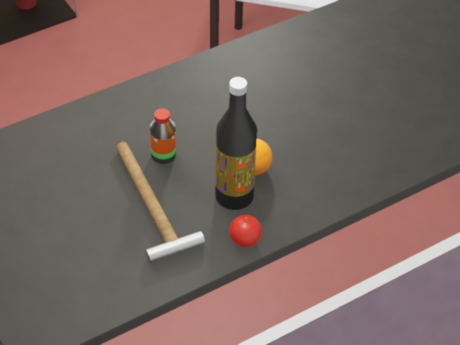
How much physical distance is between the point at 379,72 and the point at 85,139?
2.198 ft

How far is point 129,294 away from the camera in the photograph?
187.2 centimetres

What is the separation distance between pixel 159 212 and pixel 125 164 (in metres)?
0.152

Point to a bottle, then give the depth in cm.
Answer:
(162,137), 203.6 cm

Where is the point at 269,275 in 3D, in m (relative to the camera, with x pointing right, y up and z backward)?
(0.112, -0.290, -2.896)

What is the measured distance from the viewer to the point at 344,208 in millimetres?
2022

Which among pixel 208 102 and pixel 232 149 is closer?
pixel 232 149

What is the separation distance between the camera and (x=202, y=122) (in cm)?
217.6

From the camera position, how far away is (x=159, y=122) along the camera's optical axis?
202.1 centimetres

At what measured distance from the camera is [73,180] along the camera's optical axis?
2.059m

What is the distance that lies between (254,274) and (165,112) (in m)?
0.980

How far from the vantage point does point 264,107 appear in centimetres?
221.1

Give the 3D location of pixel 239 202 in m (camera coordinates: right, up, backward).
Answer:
(0.019, -0.058, -1.999)

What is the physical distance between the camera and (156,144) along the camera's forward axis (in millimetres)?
2056

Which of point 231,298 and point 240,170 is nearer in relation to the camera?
point 240,170

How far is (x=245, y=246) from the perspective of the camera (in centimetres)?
193.1

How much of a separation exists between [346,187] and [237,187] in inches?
9.39

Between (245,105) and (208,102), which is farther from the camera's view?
(208,102)
